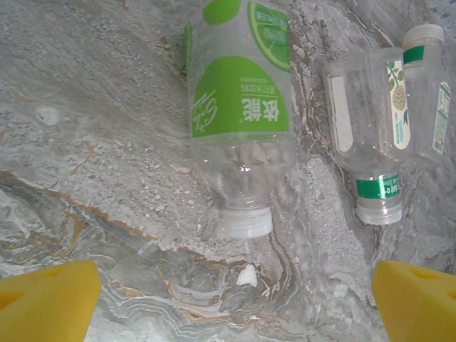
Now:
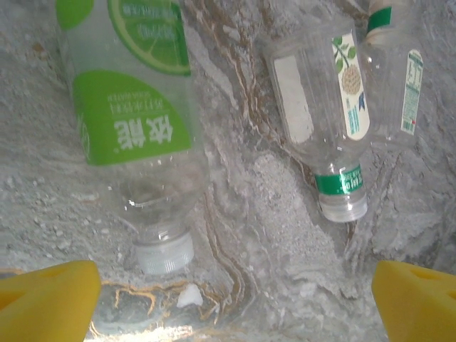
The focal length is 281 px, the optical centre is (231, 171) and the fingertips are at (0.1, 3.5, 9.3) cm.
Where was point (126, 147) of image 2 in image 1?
[248, 119]
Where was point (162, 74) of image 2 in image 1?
[276, 67]
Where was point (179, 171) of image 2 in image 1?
[277, 147]
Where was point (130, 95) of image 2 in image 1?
[254, 79]
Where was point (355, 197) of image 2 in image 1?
[391, 202]
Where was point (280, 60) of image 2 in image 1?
[337, 77]
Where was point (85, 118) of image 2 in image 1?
[217, 94]
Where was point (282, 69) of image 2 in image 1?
[337, 85]
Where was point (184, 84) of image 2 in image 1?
[287, 78]
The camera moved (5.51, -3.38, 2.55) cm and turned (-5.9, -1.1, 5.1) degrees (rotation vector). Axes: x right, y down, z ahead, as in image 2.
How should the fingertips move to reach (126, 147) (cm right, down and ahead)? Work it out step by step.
Same point in image 1: (248, 119)
Lens distortion: small
Corrected for the turn = (248, 119) rotated by (5.9, 1.1, -5.1) degrees = (248, 87)
Shift in x = 248 − 126 = 122 px
Pixels from centre = 248 − 231 = 17 px
Depth = (focal length × move right − pixels from centre × move ahead) ÷ shift = (281 × 5.51 − 17 × 2.55) ÷ 122 = (1548.31 − 43.35) ÷ 122 = 1504.96 ÷ 122 = 12.3 cm
Right of the camera = (x − centre x) × depth ÷ focal length = (126 − 231) × 12.3 ÷ 281 = -4.6 cm
Down from the camera = (y − centre y) × depth ÷ focal length = (147 − 171) × 12.3 ÷ 281 = -1.1 cm
Offset = (right, down, depth) − fingertips = (-4.6, -1.1, 12.3) − (0.1, 3.5, 9.3) = (-4.7, -4.6, 3.0) cm
Between the fingers? no
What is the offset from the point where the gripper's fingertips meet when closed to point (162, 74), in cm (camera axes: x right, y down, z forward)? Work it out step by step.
Same point in image 1: (276, 67)
Lens distortion: small
Corrected for the turn = (276, 67) rotated by (5.9, 1.1, -5.1) degrees = (273, 28)
Shift in x = 273 − 162 = 111 px
Pixels from centre = 273 − 231 = 42 px
Depth = (focal length × move right − pixels from centre × move ahead) ÷ shift = (281 × 5.51 − 42 × 2.55) ÷ 111 = (1548.31 − 107.1) ÷ 111 = 1441.21 ÷ 111 = 13.0 cm
Right of the camera = (x − centre x) × depth ÷ focal length = (162 − 231) × 13.0 ÷ 281 = -3.2 cm
Down from the camera = (y − centre y) × depth ÷ focal length = (74 − 171) × 13.0 ÷ 281 = -4.5 cm
Offset = (right, down, depth) − fingertips = (-3.2, -4.5, 13.0) − (0.1, 3.5, 9.3) = (-3.3, -8.0, 3.7) cm
Between the fingers? no
